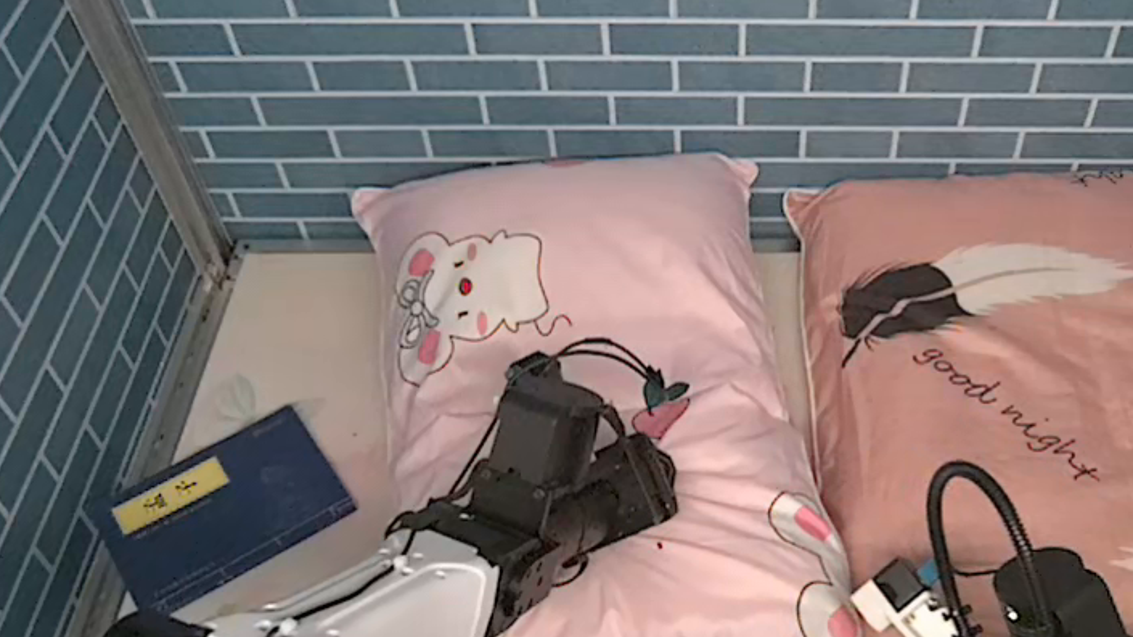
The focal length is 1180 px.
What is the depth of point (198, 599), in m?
0.97
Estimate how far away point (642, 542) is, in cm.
86.5
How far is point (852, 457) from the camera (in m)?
0.99
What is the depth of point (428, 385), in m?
0.98
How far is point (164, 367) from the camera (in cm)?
119.0
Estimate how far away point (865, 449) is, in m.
0.99
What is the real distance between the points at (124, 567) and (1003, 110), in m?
0.89
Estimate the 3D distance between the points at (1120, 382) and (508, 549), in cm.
59.9
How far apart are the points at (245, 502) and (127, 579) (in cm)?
10.8
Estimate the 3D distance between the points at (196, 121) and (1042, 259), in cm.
82.0
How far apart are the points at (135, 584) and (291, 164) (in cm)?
43.7
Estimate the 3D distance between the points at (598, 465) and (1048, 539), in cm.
34.9
